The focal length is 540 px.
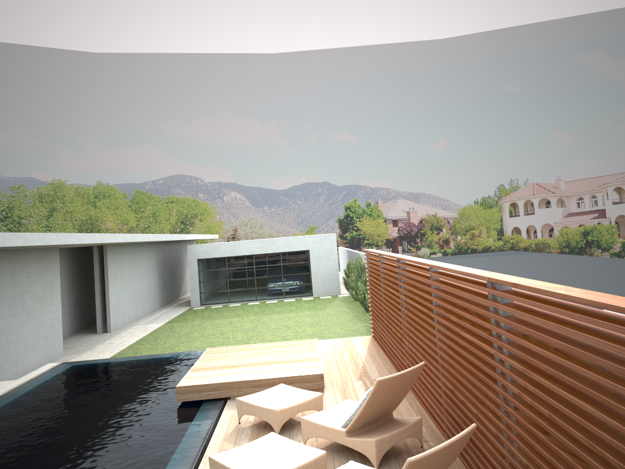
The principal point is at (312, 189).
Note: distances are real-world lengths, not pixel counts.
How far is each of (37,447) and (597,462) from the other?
593cm

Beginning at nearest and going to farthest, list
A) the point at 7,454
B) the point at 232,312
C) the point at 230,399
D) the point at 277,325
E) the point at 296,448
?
1. the point at 296,448
2. the point at 7,454
3. the point at 230,399
4. the point at 277,325
5. the point at 232,312

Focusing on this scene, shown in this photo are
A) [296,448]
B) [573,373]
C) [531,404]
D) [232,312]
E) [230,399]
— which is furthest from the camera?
[232,312]

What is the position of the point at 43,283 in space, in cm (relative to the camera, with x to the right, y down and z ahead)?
(-690, 242, 1380)

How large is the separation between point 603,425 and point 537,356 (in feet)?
2.25

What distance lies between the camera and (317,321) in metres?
17.2

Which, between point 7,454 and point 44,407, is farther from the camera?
point 44,407

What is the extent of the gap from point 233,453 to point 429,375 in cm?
242

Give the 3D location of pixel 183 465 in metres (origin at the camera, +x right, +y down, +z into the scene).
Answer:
(-1.26, 2.70, 5.27)

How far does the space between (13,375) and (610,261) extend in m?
35.0

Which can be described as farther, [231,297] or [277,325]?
[231,297]

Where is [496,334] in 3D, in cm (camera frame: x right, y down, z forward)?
(130, 103, 380)

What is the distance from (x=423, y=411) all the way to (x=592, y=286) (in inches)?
835

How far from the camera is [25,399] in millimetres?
8183

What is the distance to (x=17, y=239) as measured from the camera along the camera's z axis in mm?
9850

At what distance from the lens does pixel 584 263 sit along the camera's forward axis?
1379 inches

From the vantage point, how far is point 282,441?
4.92m

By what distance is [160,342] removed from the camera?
15604 millimetres

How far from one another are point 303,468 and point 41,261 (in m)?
11.6

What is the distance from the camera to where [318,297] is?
24.3m

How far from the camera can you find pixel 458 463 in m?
4.81

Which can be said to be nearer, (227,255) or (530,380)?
(530,380)

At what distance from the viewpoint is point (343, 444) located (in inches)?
198
